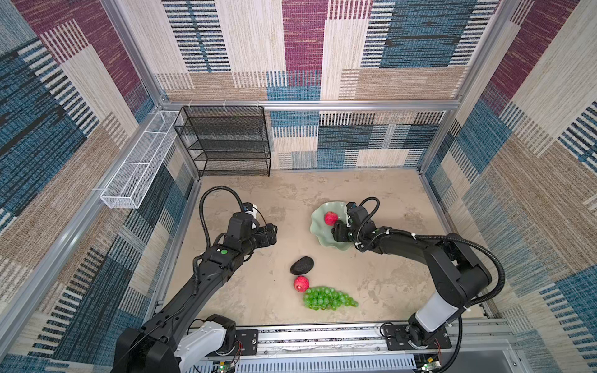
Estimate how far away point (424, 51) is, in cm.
83.0
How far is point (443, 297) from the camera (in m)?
0.506
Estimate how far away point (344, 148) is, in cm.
117.9
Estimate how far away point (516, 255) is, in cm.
73.8
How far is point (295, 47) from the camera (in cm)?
81.0
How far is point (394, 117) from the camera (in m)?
1.053
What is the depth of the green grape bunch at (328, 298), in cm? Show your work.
Actual span: about 17.1 cm
Opposite edges: (303, 298), (352, 298)
Apparent span = 352 - 303 = 49 px
Focal length: about 240 px
Distance from the camera = focal length * actual span / apparent span = 240 * 17.1 / 49 = 83.8 cm
